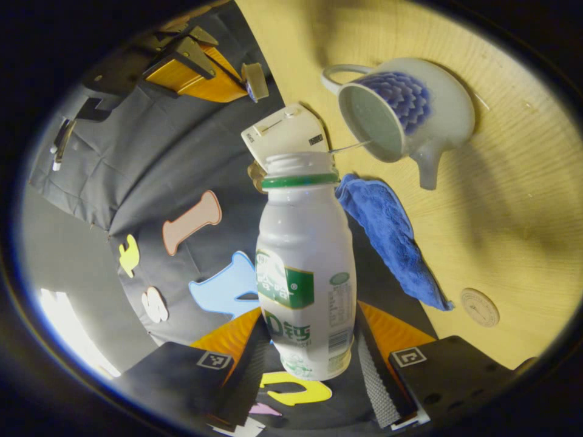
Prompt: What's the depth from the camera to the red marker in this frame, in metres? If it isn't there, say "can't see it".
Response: can't see it

